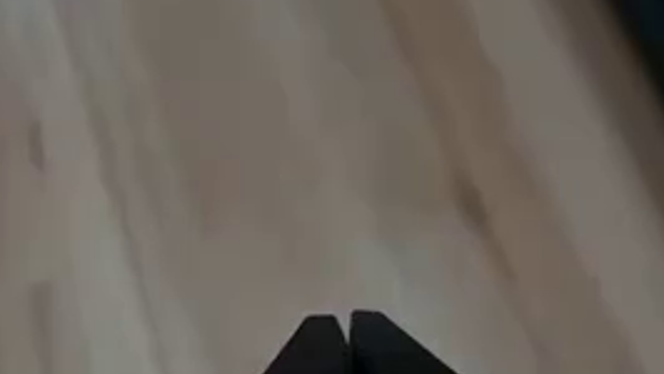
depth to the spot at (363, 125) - 11 in
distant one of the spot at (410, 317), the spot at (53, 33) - the spot at (53, 33)
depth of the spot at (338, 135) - 11 in
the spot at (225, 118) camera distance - 11 in
